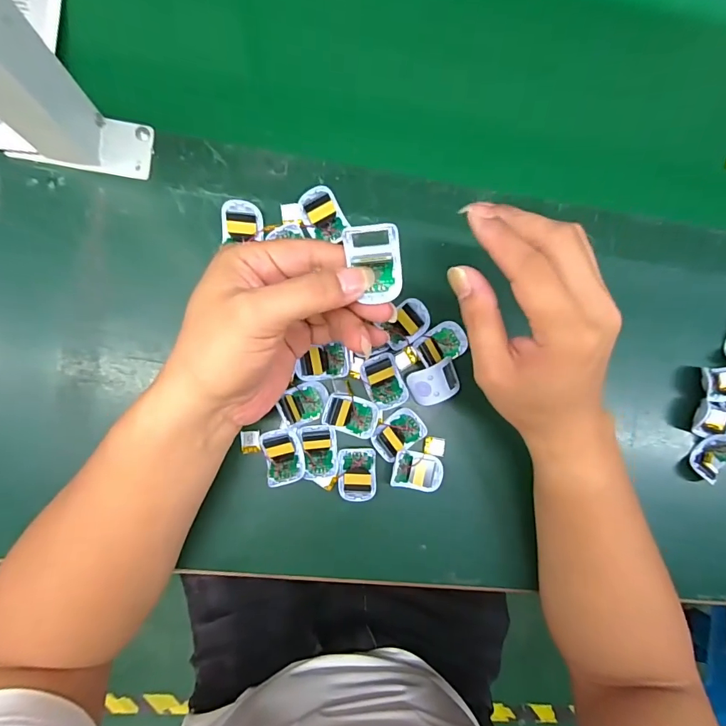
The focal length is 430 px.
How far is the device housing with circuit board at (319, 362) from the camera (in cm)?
33.9
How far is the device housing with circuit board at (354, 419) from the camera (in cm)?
34.3
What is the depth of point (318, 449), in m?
0.336
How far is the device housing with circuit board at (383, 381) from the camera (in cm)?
34.4
